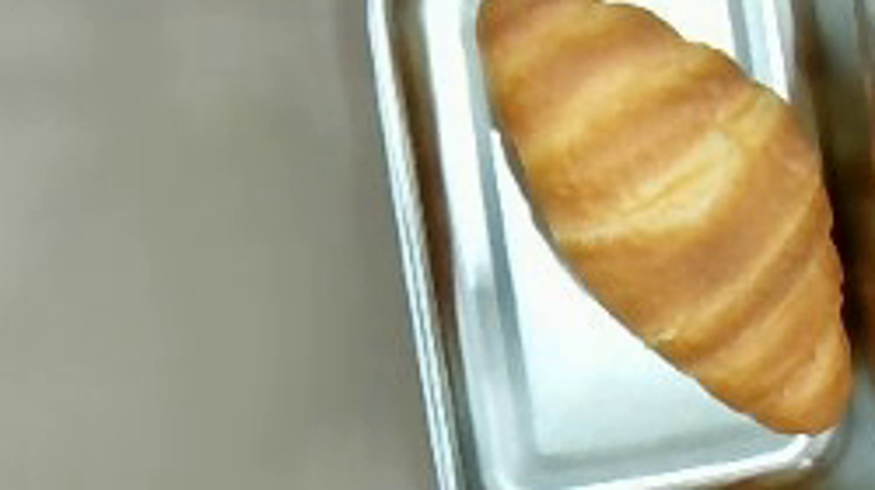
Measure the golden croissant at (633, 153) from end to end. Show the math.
Actual size ≈ 12.4 cm
Edge pixels: (476, 22), (842, 327)
Size in pixels = √((842 - 476)² + (327 - 22)²) = 476 px
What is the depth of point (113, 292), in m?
0.358
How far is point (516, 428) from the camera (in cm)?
35.8
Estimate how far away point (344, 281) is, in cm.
35.4
